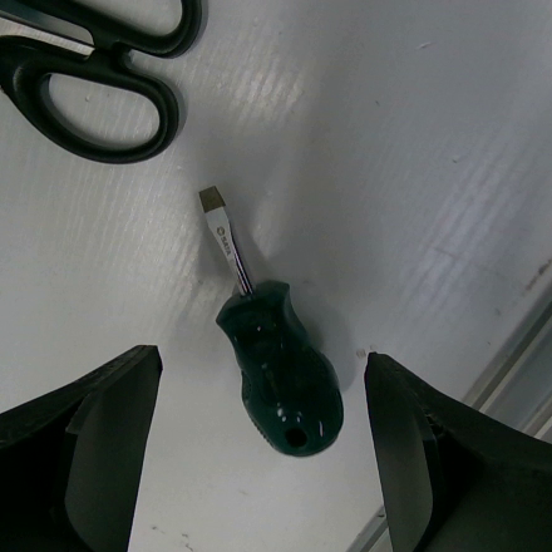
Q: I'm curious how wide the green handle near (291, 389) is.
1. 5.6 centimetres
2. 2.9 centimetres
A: 2
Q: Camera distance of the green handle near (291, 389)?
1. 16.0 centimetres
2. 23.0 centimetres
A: 1
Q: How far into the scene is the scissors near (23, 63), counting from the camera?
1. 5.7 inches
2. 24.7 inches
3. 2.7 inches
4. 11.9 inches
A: 1
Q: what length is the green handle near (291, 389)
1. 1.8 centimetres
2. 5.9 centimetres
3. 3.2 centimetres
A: 2
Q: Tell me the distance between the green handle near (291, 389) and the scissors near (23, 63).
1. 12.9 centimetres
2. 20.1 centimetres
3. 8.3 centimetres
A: 1
